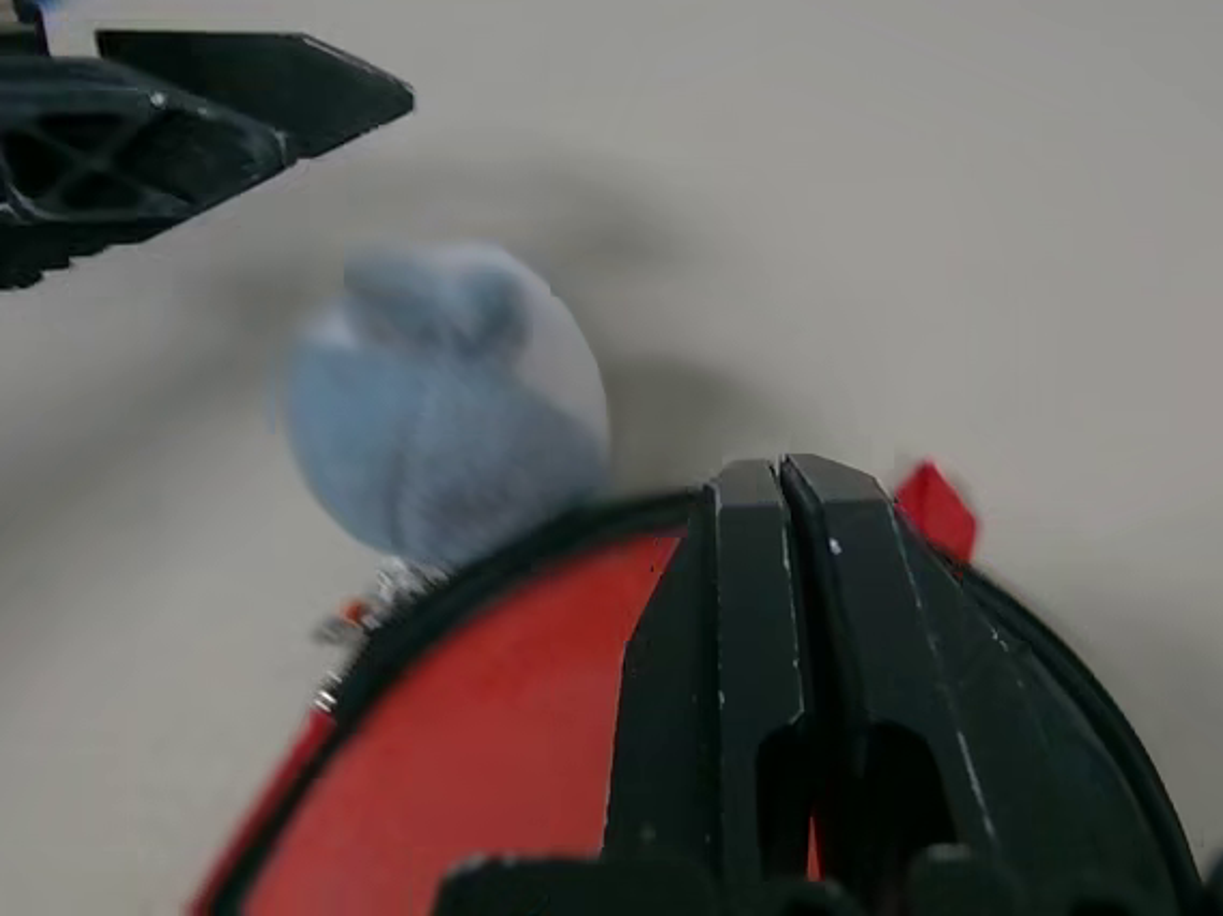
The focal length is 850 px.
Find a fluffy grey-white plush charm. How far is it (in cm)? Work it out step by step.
Pixel: (445, 401)
Opposite edges: (303, 471), (575, 322)
Size in pixels = √((575 - 303)² + (471 - 322)²) = 310 px
Actual size ≈ 6.5 cm
Distance from the camera = focal length × actual size / size in pixels = 850 × 6.5 / 310 = 17.8 cm
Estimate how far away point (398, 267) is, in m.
0.17
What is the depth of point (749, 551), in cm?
7.3
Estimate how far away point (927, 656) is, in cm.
6.4
